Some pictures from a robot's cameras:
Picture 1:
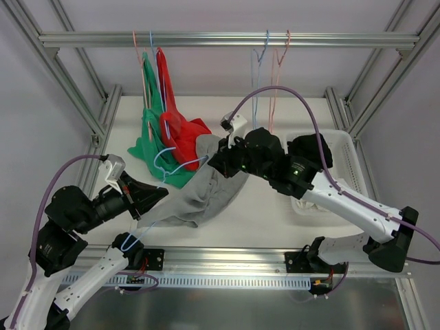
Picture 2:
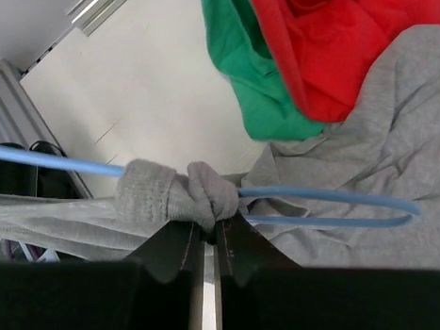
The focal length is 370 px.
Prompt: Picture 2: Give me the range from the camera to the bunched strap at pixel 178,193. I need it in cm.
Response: approx. 11.3cm

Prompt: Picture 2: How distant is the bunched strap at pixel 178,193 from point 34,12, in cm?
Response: approx. 63.0cm

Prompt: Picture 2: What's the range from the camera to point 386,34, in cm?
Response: approx. 38.1cm

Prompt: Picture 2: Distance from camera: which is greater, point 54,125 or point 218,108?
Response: point 54,125

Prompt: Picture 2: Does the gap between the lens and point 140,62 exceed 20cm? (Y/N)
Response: Y

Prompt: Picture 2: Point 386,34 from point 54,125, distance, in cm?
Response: approx. 48.0cm

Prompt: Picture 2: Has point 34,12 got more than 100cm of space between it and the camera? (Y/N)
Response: N

